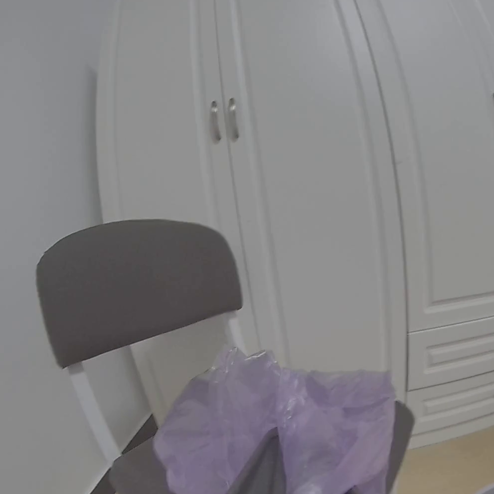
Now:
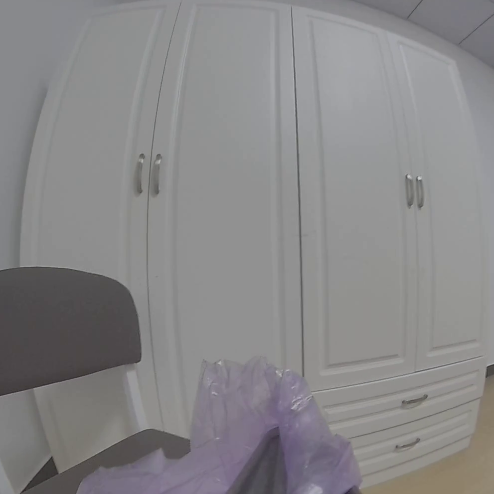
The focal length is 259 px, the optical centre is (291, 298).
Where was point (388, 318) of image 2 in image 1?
[491, 250]
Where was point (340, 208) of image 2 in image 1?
[431, 132]
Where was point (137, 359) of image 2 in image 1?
[238, 306]
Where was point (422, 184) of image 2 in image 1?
out of view
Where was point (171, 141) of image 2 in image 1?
[241, 84]
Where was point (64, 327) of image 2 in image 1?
[164, 277]
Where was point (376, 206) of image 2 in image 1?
[468, 128]
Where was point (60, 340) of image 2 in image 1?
[162, 289]
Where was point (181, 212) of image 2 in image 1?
[266, 152]
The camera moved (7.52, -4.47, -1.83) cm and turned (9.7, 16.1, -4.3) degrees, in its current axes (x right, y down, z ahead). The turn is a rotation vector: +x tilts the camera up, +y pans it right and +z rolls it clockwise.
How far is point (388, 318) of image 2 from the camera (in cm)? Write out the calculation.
In image 1: (491, 250)
Lens distortion: too large to triangulate
Estimated depth ≈ 76.9 cm
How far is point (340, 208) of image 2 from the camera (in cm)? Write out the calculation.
In image 1: (431, 132)
Lens distortion: too large to triangulate
Estimated depth ≈ 70.8 cm
